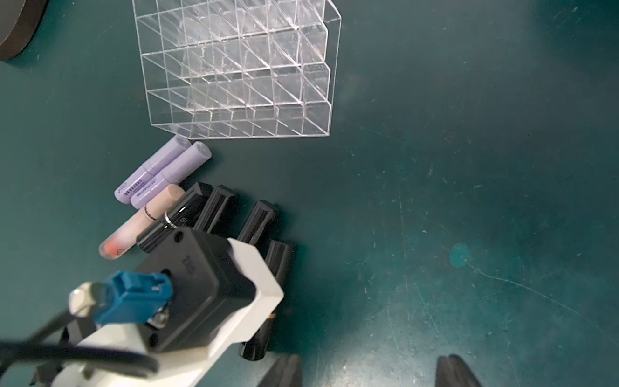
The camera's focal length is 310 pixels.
the spot at 588,48 camera depth: 7 inches
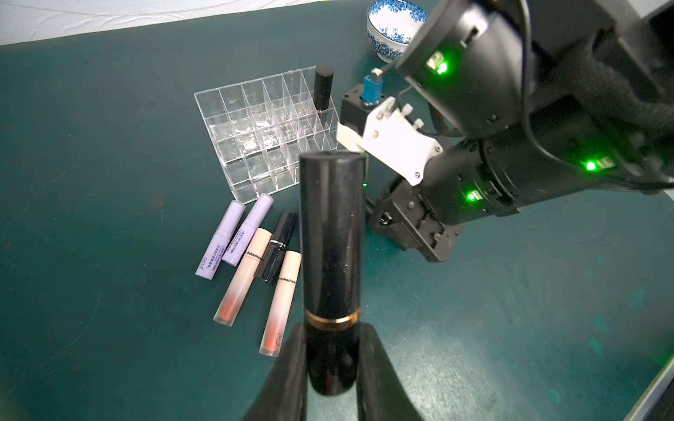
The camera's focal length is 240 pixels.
the spot at 92,28 camera depth: 13 inches
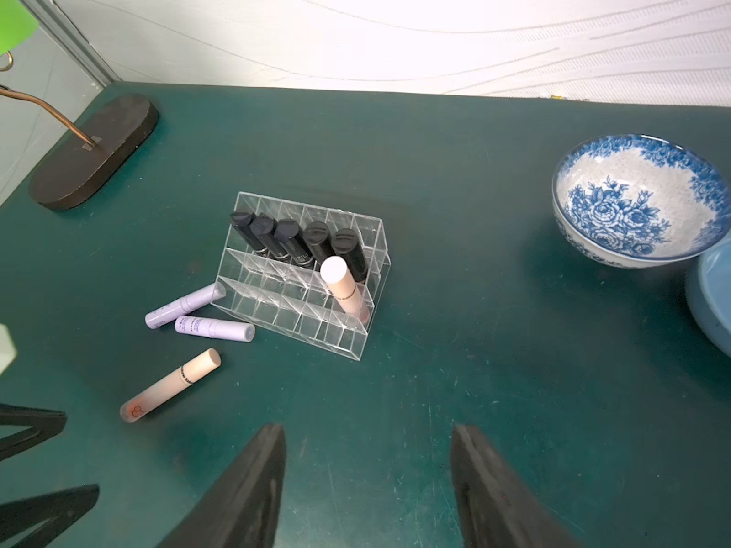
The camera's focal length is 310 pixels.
the spot at 661,125 camera depth: 13 inches
